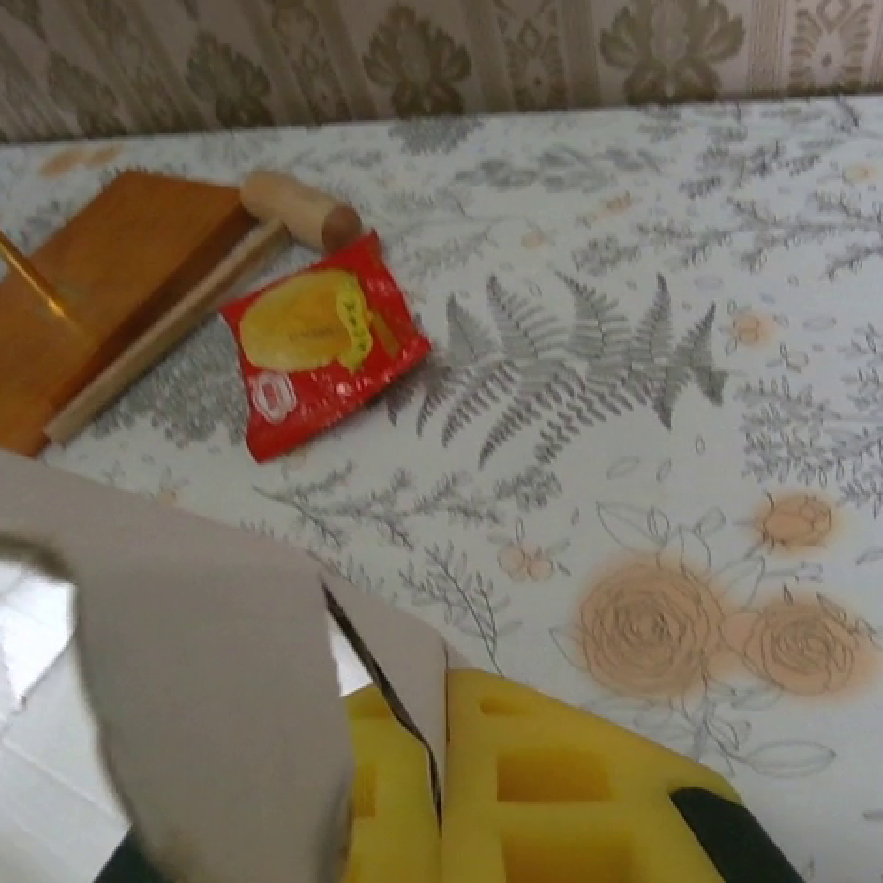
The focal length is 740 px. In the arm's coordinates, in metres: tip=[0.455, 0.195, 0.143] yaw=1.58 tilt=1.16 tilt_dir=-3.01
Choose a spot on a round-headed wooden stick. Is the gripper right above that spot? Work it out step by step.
Round-headed wooden stick: pixel (179, 325)
Spot straight below the gripper: (578, 875)
Error right in the image ≈ -0.157 m
Error up in the image ≈ 0.239 m
Image right, in the arm's axes = (cos(yaw), sin(yaw)) = (cos(1.58), sin(1.58)) = (-0.009, 1.000)
Image up, in the arm's axes = (-sin(yaw), cos(yaw)) = (-1.000, -0.009)
Move = error right * image right + error up * image up = -0.157 * (-0.009, 1.000) + 0.239 * (-1.000, -0.009) = (-0.238, -0.159) m
Target = tip + move = (0.455, 0.195) + (-0.238, -0.159) = (0.217, 0.036) m
Length of the move = sqrt((-0.238)^2 + (-0.159)^2) = 0.286 m
Lined up (within 0.02 m)? 0.286 >= 0.02, so no
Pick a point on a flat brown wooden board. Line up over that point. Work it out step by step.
Flat brown wooden board: pixel (70, 302)
Spot straight below the gripper: (578, 875)
Error right in the image ≈ -0.225 m
Error up in the image ≈ 0.271 m
Image right, in the arm's axes = (cos(yaw), sin(yaw)) = (cos(1.58), sin(1.58)) = (-0.009, 1.000)
Image up, in the arm's axes = (-sin(yaw), cos(yaw)) = (-1.000, -0.009)
Move = error right * image right + error up * image up = -0.225 * (-0.009, 1.000) + 0.271 * (-1.000, -0.009) = (-0.269, -0.227) m
Target = tip + move = (0.455, 0.195) + (-0.269, -0.227) = (0.186, -0.032) m
Length of the move = sqrt((-0.269)^2 + (-0.227)^2) = 0.352 m
Lined up before moving (within 0.02 m)? 0.352 >= 0.02, so no
